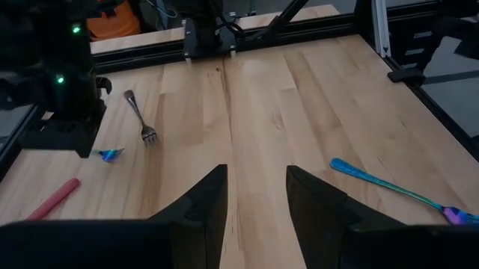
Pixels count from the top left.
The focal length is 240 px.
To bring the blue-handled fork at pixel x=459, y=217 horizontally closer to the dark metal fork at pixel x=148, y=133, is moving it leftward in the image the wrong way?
no

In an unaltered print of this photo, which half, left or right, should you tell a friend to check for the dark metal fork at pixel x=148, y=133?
left

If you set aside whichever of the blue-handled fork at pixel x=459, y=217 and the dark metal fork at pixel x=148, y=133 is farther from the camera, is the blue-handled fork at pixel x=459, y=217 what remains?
yes

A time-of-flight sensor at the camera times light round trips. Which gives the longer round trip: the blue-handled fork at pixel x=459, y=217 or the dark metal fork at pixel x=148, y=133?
the dark metal fork

